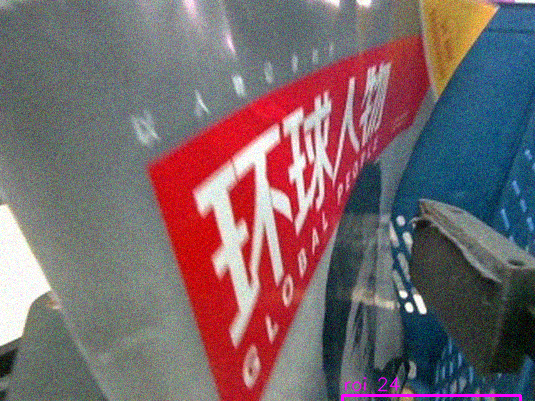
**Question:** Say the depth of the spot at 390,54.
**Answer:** 11.9 cm

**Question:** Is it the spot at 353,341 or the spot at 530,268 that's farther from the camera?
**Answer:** the spot at 353,341

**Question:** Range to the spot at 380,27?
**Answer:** 9.9 cm

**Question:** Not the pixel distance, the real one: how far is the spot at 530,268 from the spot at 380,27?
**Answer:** 7.1 cm

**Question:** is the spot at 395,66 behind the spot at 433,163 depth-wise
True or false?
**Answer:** false

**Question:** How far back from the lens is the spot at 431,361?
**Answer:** 28.8 cm

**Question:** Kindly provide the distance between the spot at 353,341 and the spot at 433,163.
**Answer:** 13.0 cm

